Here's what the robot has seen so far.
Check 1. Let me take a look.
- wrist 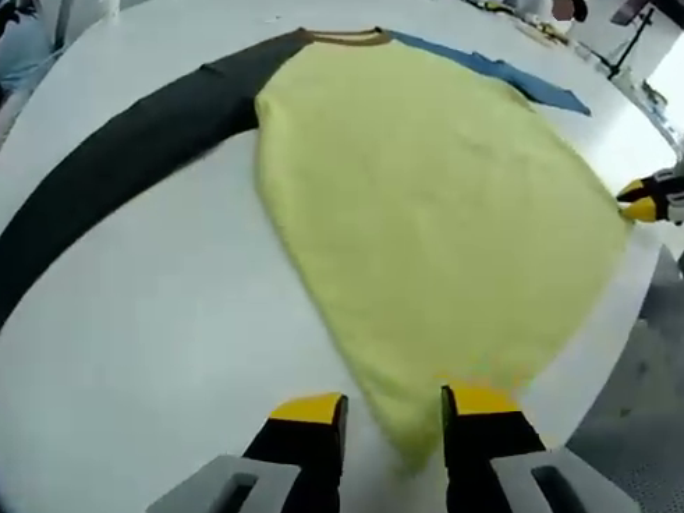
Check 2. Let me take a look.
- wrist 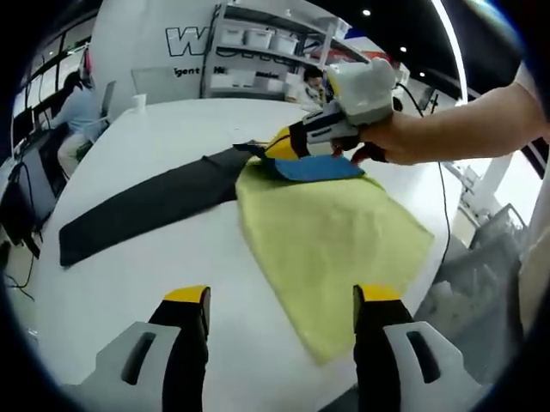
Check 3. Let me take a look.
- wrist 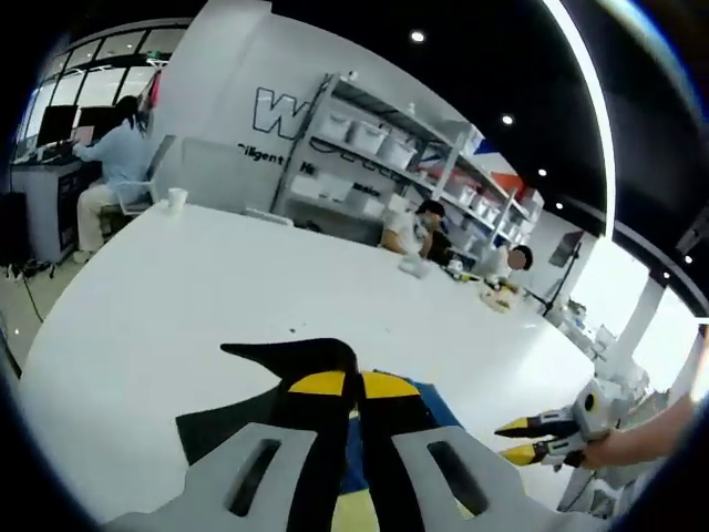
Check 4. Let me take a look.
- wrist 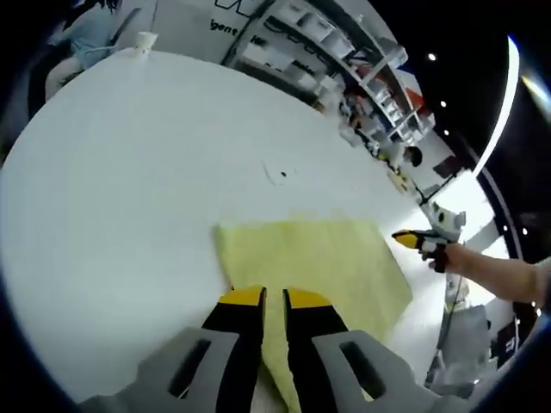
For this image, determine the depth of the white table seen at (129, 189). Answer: 13.1 centimeters
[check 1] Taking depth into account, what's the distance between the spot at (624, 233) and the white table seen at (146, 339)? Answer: 42.3 centimeters
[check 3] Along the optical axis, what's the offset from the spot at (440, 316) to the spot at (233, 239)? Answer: -10.3 centimeters
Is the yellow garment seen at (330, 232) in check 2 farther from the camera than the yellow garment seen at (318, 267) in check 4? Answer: yes
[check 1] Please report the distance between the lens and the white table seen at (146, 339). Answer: 12.1 centimeters
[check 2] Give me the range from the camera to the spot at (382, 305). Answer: 7.6 centimeters
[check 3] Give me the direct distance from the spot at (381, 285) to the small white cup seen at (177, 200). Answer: 71.3 centimeters
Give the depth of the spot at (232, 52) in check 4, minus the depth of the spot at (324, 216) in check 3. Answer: -112.7 centimeters
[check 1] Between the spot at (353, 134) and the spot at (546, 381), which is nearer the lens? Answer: the spot at (546, 381)
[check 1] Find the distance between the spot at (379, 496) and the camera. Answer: 10.0 centimeters
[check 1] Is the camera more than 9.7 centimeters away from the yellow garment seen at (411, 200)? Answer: yes
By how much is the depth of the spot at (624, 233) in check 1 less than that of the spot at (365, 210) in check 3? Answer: 210.6 centimeters
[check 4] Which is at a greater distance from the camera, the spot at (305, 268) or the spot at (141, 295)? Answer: the spot at (305, 268)
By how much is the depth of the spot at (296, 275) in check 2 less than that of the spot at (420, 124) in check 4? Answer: 260.5 centimeters
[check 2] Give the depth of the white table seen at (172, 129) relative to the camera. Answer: 44.2 centimeters
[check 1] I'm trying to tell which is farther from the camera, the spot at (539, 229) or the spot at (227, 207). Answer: the spot at (539, 229)
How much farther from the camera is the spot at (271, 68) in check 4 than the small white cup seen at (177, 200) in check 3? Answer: 90.3 centimeters
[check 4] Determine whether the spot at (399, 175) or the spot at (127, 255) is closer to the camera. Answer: the spot at (127, 255)
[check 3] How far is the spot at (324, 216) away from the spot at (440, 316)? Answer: 210.4 centimeters
